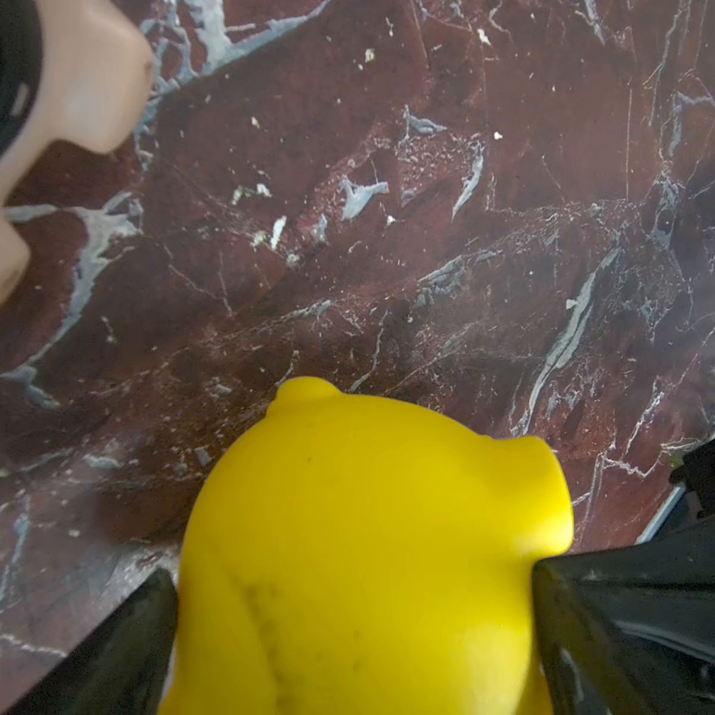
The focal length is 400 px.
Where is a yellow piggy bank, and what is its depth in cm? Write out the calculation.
Pixel: (374, 525)
Edges: (185, 539), (530, 581)
Size in the image = √((530 − 185)² + (581 − 539)²) = 348 px
Real size ≈ 7.8 cm
Depth = focal length × real size / size in the image = 400 × 7.8 / 348 = 9.0 cm
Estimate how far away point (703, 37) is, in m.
0.28
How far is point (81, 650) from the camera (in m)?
0.07
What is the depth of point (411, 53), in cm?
17.0
